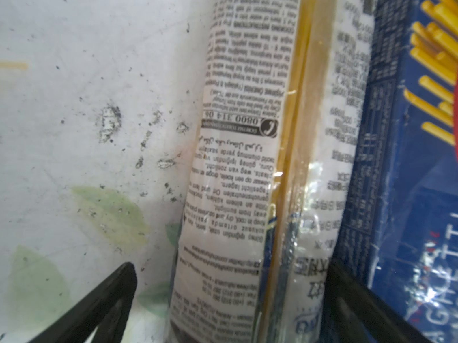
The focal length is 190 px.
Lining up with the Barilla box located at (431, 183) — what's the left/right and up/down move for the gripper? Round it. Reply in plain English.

Correction is 8 centimeters right and 4 centimeters up.

